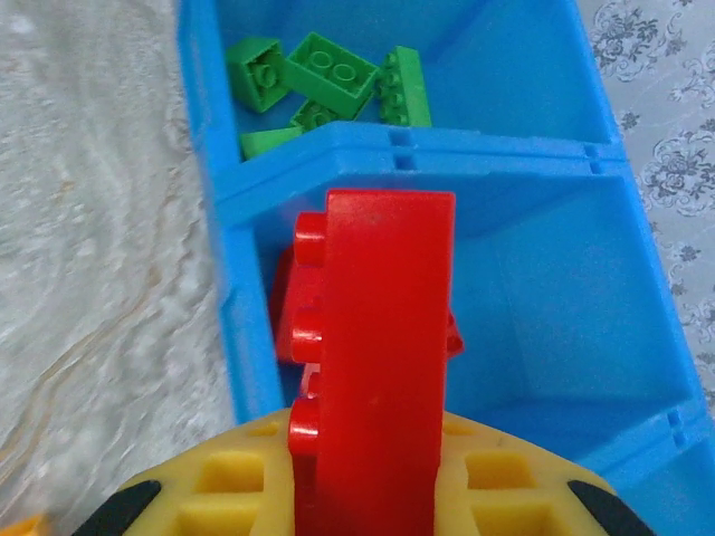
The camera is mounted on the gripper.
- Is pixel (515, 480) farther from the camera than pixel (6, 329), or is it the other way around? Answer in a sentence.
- That's pixel (6, 329).
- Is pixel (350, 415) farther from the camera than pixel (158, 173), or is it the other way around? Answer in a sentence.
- That's pixel (158, 173).
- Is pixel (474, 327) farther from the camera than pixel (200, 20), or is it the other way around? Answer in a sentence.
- That's pixel (474, 327).
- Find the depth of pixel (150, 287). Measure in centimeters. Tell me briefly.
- 22.8 cm.
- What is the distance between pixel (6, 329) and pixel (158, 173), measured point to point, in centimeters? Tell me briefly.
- approx 10.5 cm
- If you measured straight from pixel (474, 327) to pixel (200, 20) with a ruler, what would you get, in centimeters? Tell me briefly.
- ~25.6 cm
